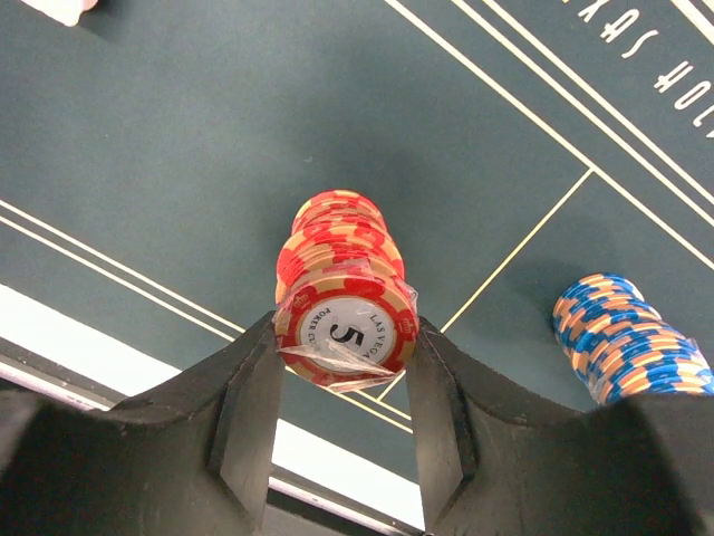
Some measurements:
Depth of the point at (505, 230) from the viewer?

18.9 cm or so.

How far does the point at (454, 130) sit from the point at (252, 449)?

Just about 13.3 cm.

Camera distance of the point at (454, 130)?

Close to 17.0 cm.

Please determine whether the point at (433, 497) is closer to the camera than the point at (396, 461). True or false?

True

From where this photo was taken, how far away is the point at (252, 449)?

9.9 cm from the camera.

